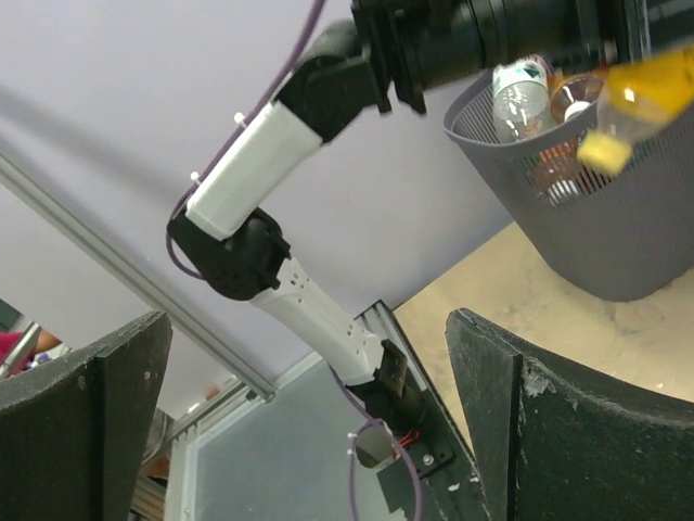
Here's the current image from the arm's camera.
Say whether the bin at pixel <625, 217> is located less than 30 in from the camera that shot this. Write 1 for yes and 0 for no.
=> 1
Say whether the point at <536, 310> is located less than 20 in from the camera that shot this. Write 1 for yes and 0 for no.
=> 0
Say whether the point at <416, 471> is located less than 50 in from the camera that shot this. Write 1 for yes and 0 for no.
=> 1
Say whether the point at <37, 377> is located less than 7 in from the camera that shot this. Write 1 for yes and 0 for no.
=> 1
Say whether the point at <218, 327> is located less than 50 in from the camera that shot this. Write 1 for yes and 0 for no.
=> 1
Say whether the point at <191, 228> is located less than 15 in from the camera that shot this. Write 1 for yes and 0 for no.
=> 0
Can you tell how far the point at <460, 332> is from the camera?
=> About 5.4 in
